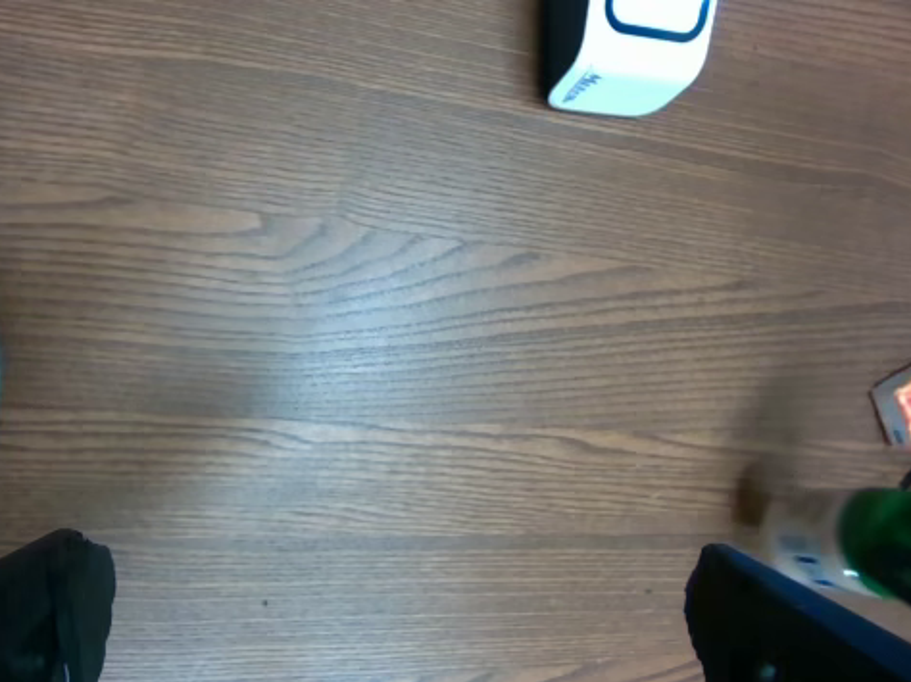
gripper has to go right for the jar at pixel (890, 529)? Yes
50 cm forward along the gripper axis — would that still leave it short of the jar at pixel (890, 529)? No
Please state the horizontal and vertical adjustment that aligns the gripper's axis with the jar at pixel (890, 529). Right: 29.9 cm; down: 18.8 cm
